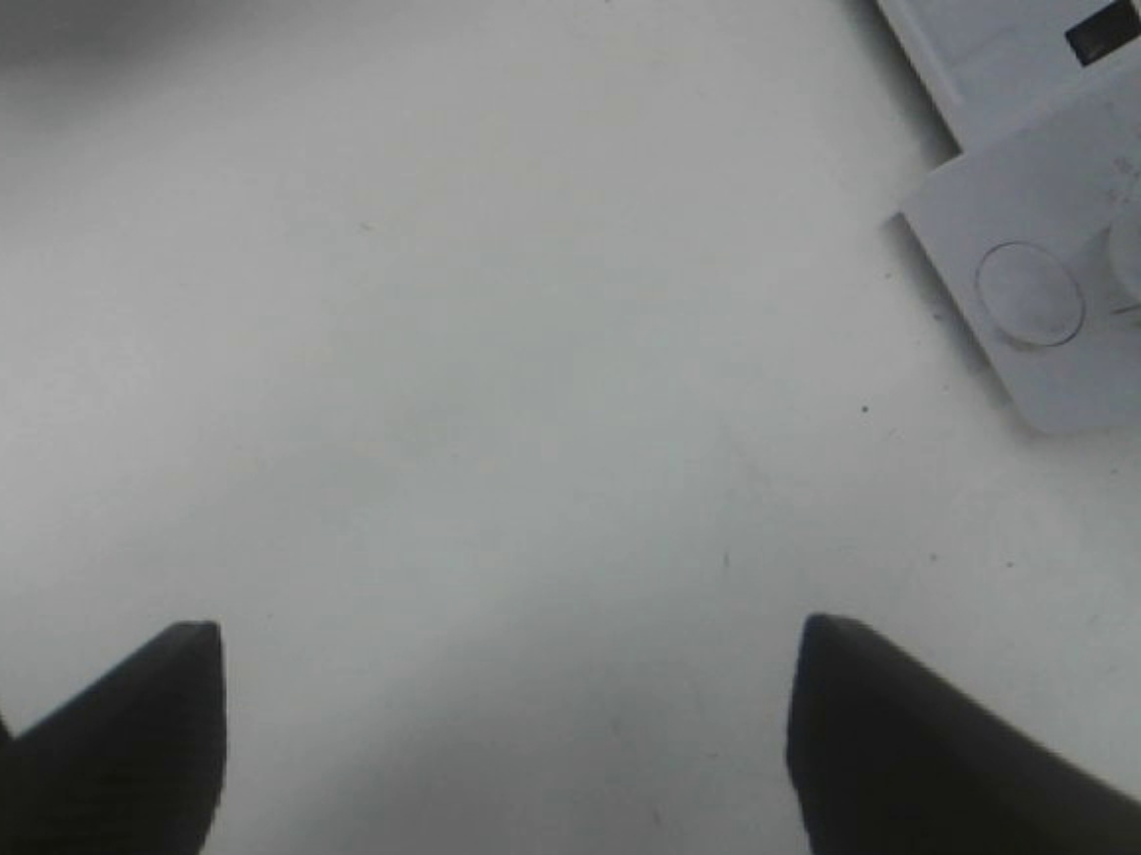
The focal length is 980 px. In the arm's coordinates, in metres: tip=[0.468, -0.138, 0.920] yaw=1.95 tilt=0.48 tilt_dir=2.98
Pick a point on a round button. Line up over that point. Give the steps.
Round button: at (1033, 300)
Spot straight below the gripper: (337, 567)
Gap right in the picture ≈ 0.204 m
Gap up in the picture ≈ 0.082 m
Picture right, in the arm's axes = (cos(yaw), sin(yaw)) = (cos(1.95), sin(1.95)) = (-0.370, 0.929)
Picture up, in the arm's axes = (-sin(yaw), cos(yaw)) = (-0.929, -0.370)
Move = gap right · picture right + gap up · picture up = 0.204 · (-0.370, 0.929) + 0.082 · (-0.929, -0.370) = (-0.152, 0.159) m
New position = tip + move = (0.468, -0.138) + (-0.152, 0.159) = (0.316, 0.021) m
Length of the move = √((-0.152)² + 0.159²) = 0.220 m
Lined up before moving (within 0.02 m)? 0.220 ≥ 0.02, so no
